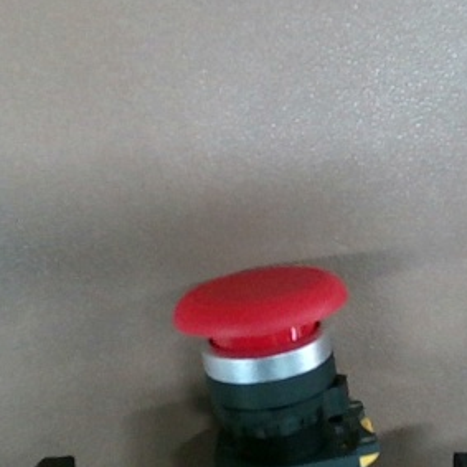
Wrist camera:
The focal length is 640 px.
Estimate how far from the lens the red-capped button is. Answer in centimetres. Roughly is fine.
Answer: 13
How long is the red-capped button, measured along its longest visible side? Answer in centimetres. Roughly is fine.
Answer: 4
